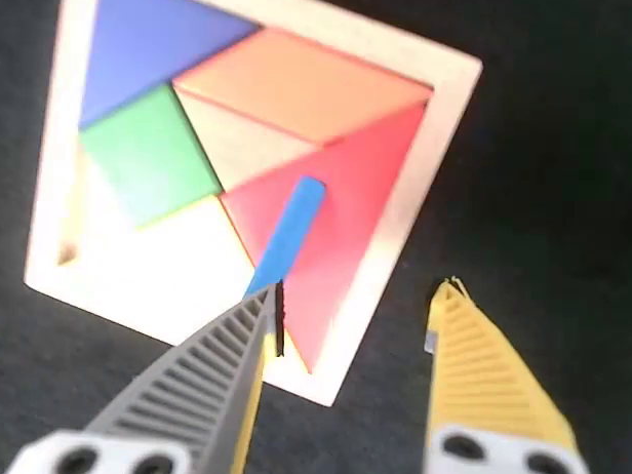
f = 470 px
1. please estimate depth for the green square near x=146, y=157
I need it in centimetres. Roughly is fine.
16 centimetres
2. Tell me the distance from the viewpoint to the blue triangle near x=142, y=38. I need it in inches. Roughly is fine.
6 inches
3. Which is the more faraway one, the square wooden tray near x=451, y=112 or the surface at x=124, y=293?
the surface at x=124, y=293
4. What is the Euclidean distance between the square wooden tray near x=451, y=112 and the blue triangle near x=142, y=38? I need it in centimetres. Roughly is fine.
10 centimetres
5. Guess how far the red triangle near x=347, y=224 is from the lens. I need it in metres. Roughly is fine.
0.15 metres
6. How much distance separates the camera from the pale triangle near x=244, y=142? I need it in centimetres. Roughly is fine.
15 centimetres
